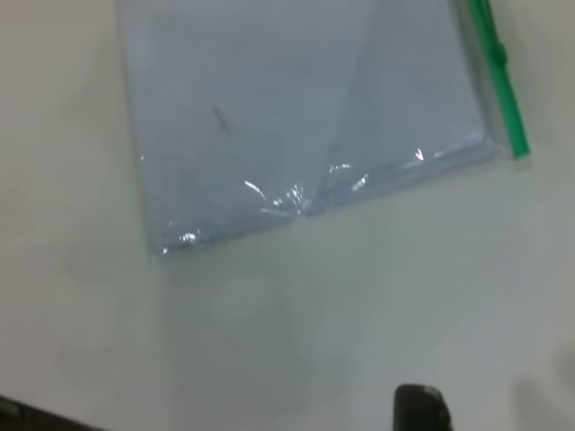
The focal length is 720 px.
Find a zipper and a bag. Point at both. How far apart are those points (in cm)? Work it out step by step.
Zipper: at (491, 56), depth ≈ 41.1 cm
Bag: at (292, 79), depth ≈ 44.9 cm
Offset in the image plane ≈ 11.3 cm
Depth offset = 44.9 - 41.1 = 3.8 cm
Straight-line distance = sqrt(offset in the image plane^2 + depth offset^2) = sqrt(11.3^2 + 3.8^2) = 11.9 cm
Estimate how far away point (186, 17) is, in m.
0.480
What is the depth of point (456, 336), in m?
0.393
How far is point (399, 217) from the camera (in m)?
0.414
